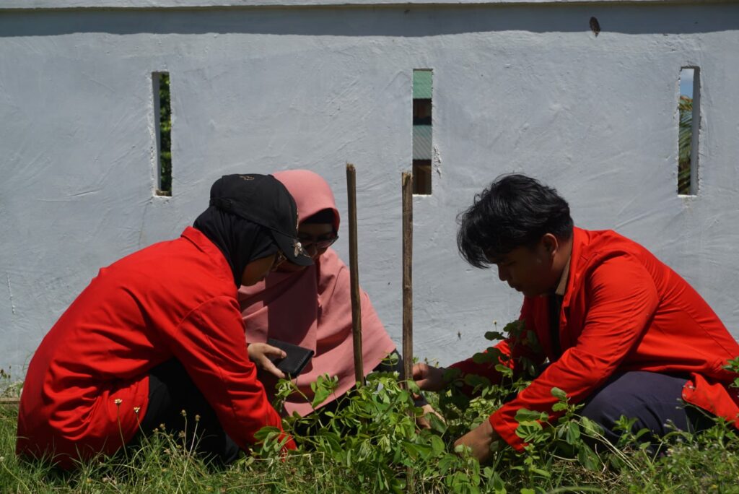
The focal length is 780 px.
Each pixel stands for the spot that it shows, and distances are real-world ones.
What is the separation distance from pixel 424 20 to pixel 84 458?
2.79 metres

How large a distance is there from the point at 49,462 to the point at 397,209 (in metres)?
2.25

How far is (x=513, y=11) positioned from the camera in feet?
13.6

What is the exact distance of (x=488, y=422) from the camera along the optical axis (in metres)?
2.54

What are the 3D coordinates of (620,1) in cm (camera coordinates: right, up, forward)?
(130, 128, 407)

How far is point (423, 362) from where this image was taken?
421cm

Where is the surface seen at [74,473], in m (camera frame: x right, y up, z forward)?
(-0.97, -0.75, 2.58)

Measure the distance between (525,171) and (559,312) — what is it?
1498 millimetres

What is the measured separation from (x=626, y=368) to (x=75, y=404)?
183 cm

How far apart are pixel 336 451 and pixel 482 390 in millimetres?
700

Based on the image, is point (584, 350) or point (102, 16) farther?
point (102, 16)

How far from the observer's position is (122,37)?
14.1 ft

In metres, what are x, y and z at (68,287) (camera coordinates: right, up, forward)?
(-1.70, -0.23, 4.43)

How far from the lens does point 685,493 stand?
7.55 feet

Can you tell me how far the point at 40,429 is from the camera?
2498 mm

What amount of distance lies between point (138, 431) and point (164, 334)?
411 millimetres

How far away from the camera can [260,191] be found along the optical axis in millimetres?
2732

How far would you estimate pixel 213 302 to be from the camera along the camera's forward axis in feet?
8.20

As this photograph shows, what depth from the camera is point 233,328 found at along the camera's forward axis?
254cm
